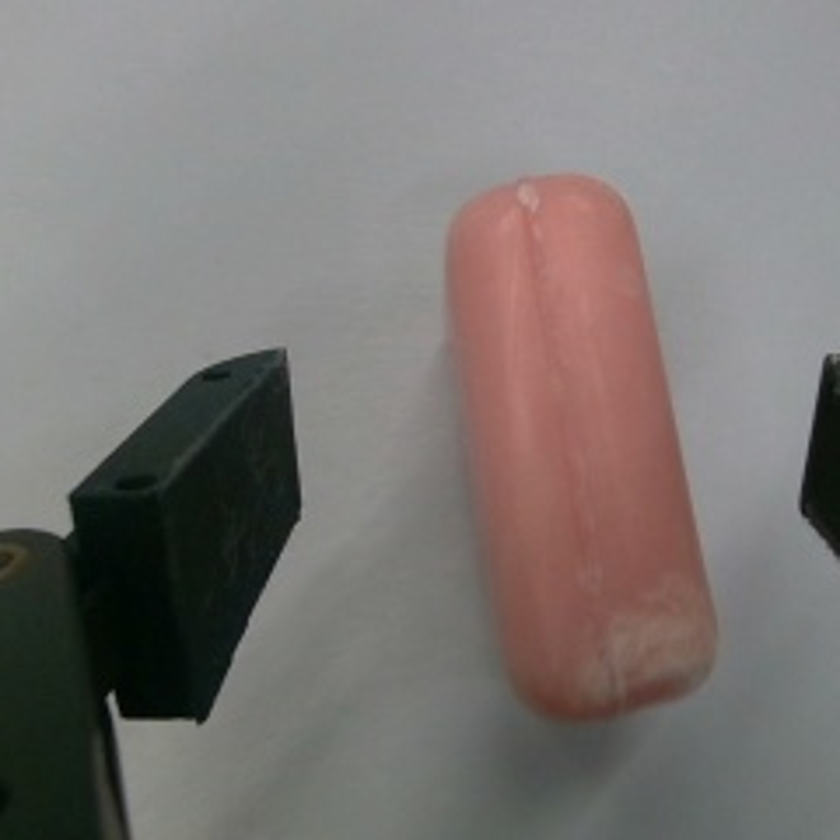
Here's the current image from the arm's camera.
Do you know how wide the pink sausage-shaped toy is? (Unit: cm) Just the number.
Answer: 2.8
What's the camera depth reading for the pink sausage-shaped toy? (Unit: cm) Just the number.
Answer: 9.7
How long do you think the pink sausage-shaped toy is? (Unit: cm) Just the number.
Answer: 7.5
